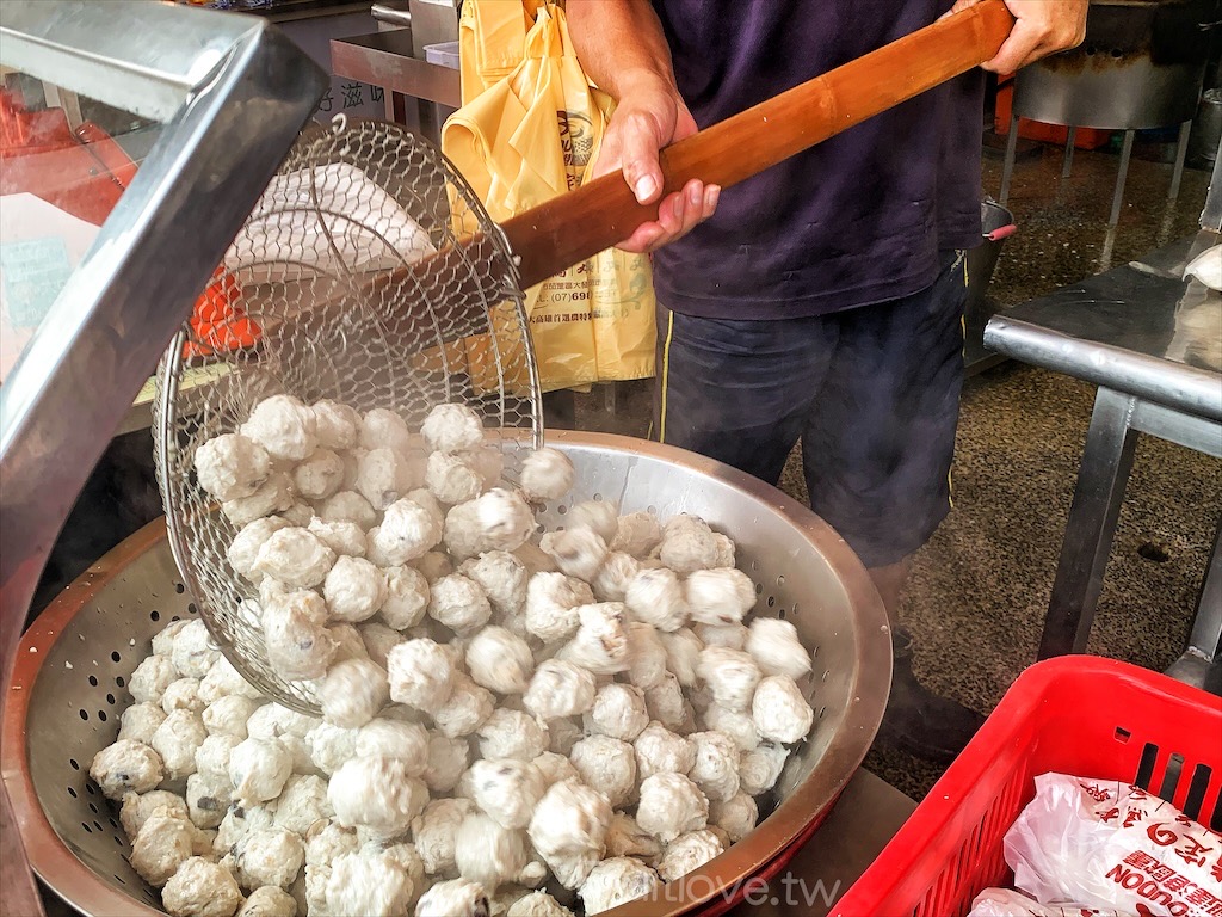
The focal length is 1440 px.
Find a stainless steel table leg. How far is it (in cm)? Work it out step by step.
Position in the image: (1090, 524)
Edge pixels: (1061, 654), (1119, 395)
Size in the image = sqrt((1119 - 1061)^2 + (654 - 395)^2) = 265 px
Real size: about 30.2 cm
Distance from the camera = focal length * real size / size in the image = 1440 * 30.2 / 265 = 164.1 cm
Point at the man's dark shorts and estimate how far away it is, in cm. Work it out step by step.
Position in the image: (829, 406)
Edge pixels: (659, 371), (952, 430)
Size in the image = sqrt((952 - 659)^2 + (430 - 371)^2) = 299 px
Real size: about 37.8 cm
Distance from the camera = focal length * real size / size in the image = 1440 * 37.8 / 299 = 182.0 cm
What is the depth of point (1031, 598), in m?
2.304
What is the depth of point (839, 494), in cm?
189.8
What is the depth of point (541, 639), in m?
1.305
